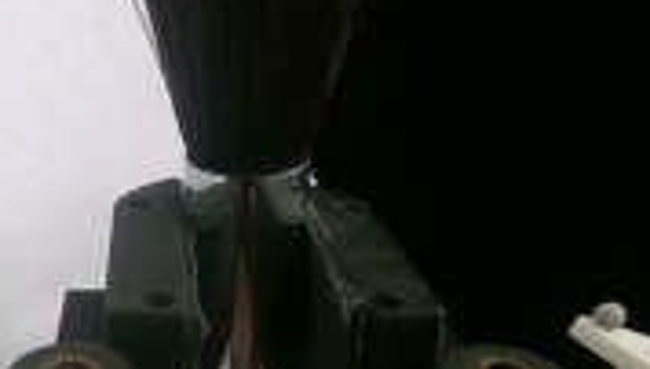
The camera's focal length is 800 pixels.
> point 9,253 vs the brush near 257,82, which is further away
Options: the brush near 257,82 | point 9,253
point 9,253
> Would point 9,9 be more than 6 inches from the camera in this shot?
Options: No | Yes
Yes
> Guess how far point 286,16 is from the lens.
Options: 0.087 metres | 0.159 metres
0.087 metres
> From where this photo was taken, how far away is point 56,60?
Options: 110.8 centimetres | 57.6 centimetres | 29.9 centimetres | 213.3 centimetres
29.9 centimetres
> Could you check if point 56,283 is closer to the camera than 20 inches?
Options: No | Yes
Yes
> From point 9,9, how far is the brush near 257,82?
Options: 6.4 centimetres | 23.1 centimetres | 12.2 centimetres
23.1 centimetres
